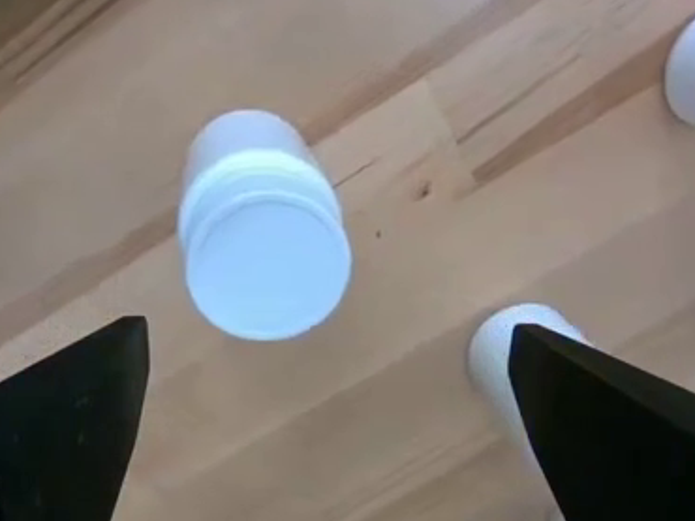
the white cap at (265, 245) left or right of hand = left
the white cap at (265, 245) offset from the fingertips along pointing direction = 21 mm
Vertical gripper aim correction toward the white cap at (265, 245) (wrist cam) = up
